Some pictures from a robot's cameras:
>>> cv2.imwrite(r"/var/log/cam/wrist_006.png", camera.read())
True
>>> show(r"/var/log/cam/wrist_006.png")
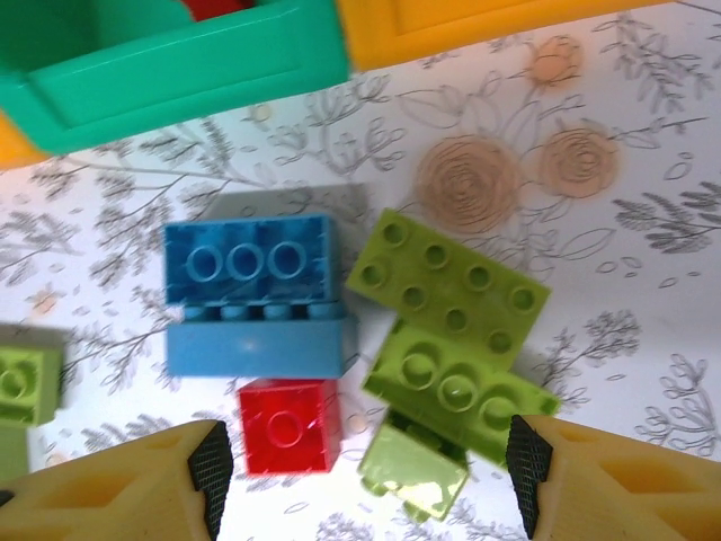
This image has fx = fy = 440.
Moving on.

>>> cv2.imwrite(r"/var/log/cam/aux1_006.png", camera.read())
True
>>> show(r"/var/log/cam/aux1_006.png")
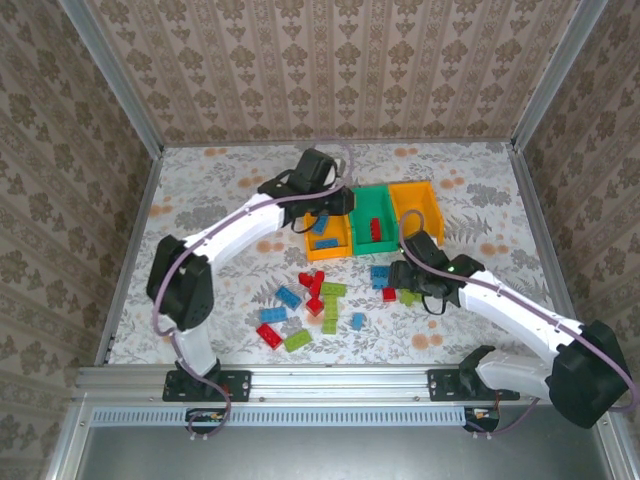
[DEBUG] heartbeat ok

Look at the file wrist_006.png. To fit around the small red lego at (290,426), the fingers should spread 4cm.
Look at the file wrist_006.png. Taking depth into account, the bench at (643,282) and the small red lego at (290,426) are 14cm apart.
